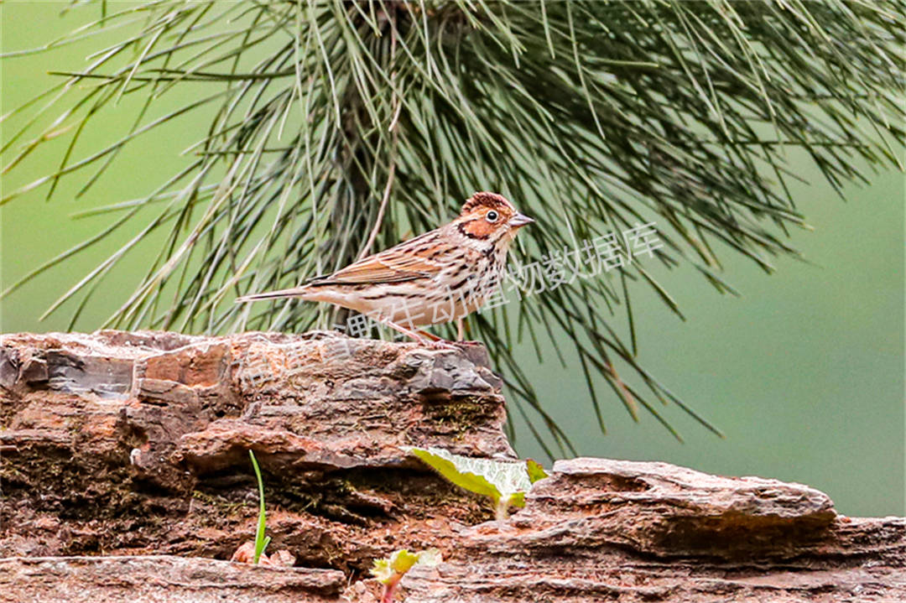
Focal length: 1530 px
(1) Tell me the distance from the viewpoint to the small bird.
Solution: It's about 0.688 m away.
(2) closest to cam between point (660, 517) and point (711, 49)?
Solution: The nearer one is point (660, 517).
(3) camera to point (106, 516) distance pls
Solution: 0.543 m.
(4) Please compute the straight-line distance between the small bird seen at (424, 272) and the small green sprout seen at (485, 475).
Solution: Best guess: 0.172 m.
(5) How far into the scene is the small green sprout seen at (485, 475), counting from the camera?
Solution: Somewhere near 0.535 m.
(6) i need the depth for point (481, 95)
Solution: 0.706 m, roughly.
